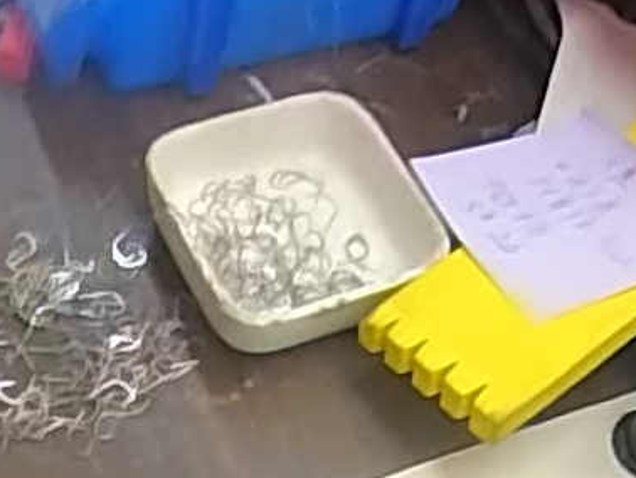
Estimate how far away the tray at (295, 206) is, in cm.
38.1
